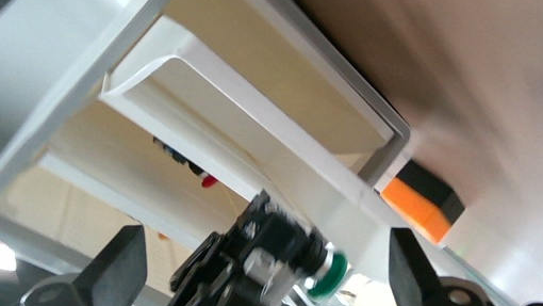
Along the approach direction, how far is the drawer at x=268, y=122 past the fingertips?
[A] 7.9 cm
[B] 12.7 cm
[A] 7.9 cm
Gripper pointing at the drawer at x=268, y=122 with under 2 cm of offset from its axis?
[A] No
[B] Yes
[A] No
Could you tell me how far to the left or right the green cap at x=332, y=267 is from the fingers?
[A] left 3.5 cm
[B] right 3.5 cm
[B] right 3.5 cm
With 19 cm more along my pointing direction, would I still be short of the green cap at x=332, y=267?
[A] Yes
[B] No
[B] No
